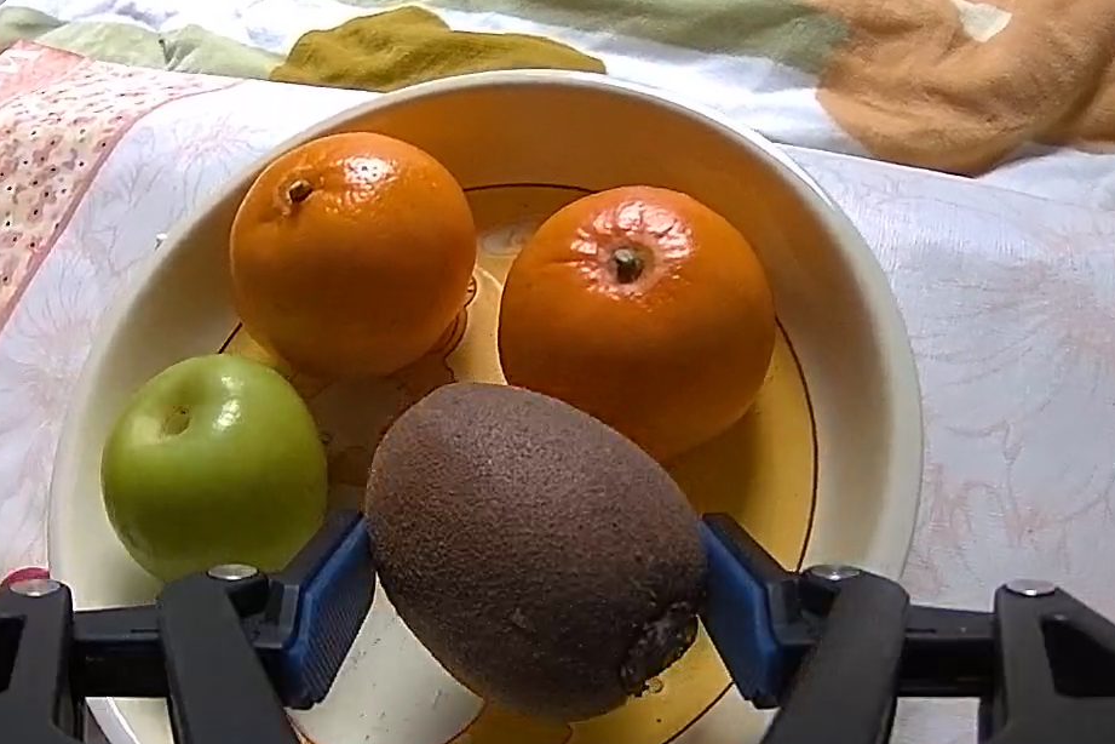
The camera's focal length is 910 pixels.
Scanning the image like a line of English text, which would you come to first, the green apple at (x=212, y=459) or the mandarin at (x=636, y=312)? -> the green apple
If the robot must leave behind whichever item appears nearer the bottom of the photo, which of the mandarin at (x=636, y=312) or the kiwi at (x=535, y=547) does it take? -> the mandarin
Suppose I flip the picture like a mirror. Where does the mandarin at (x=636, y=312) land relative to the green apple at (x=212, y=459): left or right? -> left
